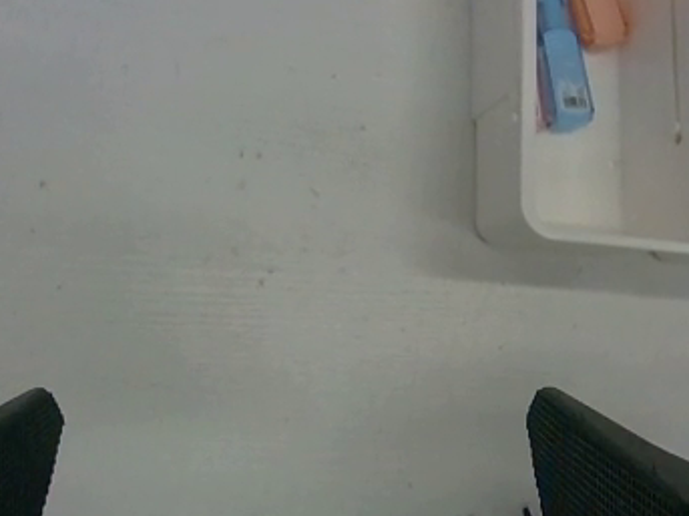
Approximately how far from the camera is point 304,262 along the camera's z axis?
1.166 feet

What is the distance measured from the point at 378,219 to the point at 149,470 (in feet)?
0.500

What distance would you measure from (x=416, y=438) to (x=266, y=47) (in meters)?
0.193

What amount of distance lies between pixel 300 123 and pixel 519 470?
0.192m

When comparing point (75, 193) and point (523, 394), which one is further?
point (523, 394)

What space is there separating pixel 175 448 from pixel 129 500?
2.8cm

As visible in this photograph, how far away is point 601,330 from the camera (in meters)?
0.392

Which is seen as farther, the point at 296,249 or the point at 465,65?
the point at 465,65

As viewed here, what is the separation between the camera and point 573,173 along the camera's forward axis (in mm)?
398

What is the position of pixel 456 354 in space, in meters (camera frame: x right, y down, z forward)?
(0.053, 0.046, 0.368)

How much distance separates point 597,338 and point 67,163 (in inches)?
10.36

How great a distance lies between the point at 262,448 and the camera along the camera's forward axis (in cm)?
33.4

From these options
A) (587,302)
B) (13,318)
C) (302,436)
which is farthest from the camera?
(587,302)

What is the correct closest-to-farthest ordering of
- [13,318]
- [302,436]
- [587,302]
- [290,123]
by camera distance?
[13,318] → [302,436] → [290,123] → [587,302]

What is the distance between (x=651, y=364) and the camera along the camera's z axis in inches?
15.62

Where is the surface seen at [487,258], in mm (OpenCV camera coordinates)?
(69, 0, 382)

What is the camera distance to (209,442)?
0.328 m

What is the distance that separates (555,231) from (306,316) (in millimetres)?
113

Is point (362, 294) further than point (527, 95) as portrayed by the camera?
Yes

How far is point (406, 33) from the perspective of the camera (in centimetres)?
39.2

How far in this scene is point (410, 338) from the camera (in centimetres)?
36.3

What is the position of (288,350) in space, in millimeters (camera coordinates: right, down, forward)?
(-25, 41, 345)

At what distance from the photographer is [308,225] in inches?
14.13
